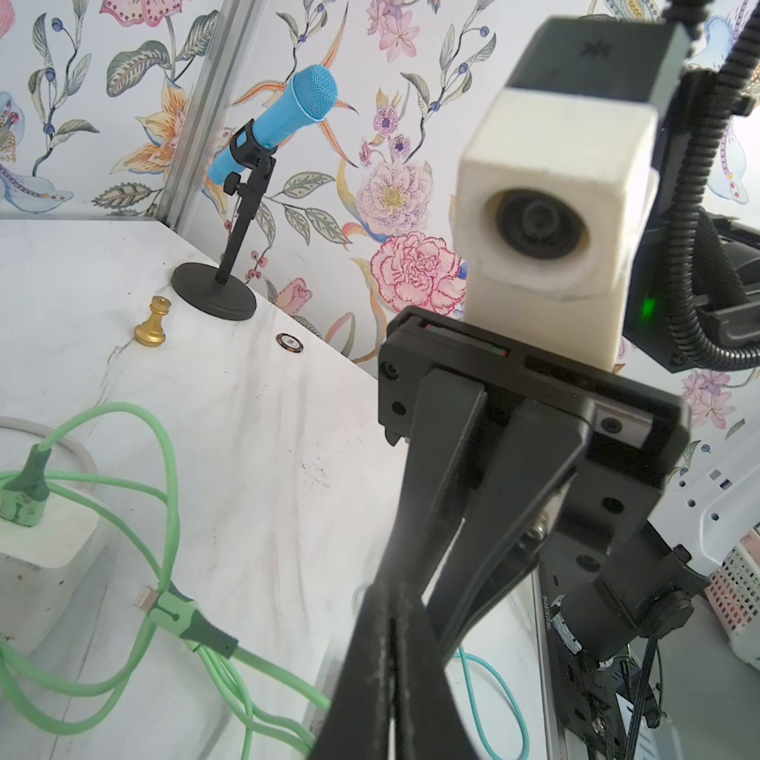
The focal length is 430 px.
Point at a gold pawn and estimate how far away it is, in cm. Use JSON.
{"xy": [152, 322], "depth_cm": 43.4}
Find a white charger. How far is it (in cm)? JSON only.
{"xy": [10, 559], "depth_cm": 16.6}
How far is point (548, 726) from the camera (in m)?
0.347
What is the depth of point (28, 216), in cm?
53.5
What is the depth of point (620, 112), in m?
0.079
